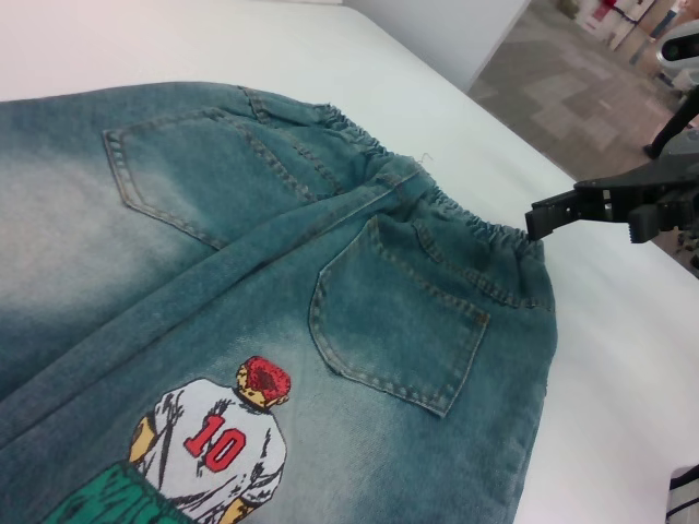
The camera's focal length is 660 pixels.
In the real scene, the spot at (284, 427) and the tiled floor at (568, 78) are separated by 3.63 m, point to point.
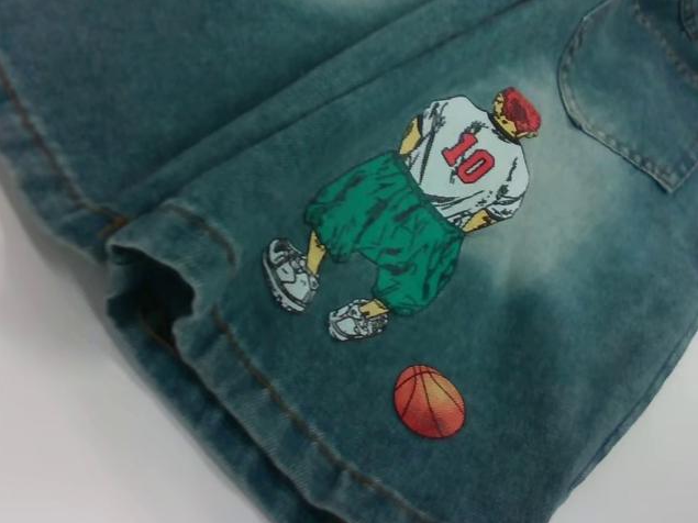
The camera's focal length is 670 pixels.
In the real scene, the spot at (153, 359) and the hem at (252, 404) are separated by 0.03 m, point to point.
